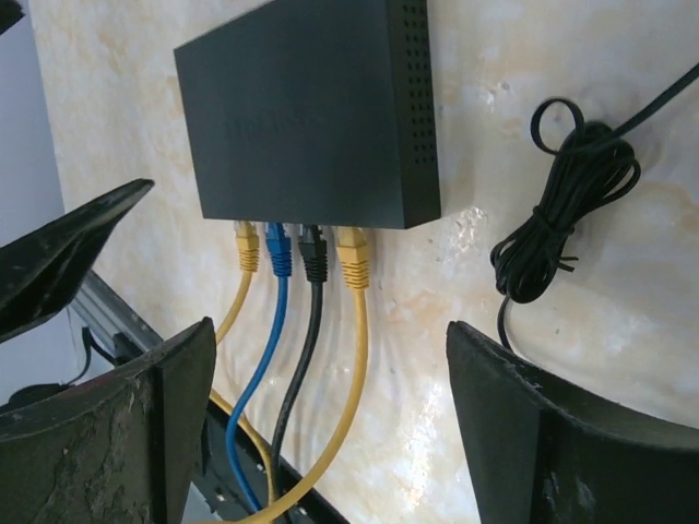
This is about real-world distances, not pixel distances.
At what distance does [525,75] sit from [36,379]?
0.803 meters

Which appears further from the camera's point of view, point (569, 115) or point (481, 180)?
point (481, 180)

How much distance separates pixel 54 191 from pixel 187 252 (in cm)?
39.0

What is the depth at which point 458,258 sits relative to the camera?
0.200 m

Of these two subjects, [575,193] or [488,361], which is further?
[575,193]

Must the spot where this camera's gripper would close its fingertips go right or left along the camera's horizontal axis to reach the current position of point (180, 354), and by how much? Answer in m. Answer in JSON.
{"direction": "left", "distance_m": 0.035}

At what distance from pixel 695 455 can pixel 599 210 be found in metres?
0.126

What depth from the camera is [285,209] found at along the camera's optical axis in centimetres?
23.3

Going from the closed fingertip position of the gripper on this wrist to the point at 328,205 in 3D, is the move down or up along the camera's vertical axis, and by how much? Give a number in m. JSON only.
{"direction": "up", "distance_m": 0.047}

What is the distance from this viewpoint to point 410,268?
0.220 metres

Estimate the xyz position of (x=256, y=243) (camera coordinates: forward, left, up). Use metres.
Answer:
(0.285, 0.056, 0.011)

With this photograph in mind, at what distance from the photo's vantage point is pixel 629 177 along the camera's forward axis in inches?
5.80

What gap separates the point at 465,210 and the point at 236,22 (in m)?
0.141

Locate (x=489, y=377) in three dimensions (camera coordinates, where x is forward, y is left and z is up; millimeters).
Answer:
(108, -32, -26)

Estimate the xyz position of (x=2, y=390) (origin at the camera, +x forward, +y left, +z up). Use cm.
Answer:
(67.6, 50.8, -18.8)

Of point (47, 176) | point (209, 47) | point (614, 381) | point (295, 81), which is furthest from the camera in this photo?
point (47, 176)

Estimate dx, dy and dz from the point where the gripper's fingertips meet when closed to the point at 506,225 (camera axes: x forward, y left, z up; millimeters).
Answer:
(33, -66, 35)

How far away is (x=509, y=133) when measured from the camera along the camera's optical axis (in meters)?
0.172

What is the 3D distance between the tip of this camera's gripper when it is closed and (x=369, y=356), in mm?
116

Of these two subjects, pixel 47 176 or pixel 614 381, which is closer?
pixel 614 381

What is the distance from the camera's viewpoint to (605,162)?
143 millimetres

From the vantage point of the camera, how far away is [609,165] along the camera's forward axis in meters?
0.143

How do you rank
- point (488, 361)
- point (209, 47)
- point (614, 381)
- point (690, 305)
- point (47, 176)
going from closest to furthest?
point (488, 361) → point (690, 305) → point (614, 381) → point (209, 47) → point (47, 176)

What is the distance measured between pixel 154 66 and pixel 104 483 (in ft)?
1.105

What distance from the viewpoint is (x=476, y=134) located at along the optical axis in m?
0.181

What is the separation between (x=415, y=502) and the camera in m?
0.259

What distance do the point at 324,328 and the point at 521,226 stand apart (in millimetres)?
142
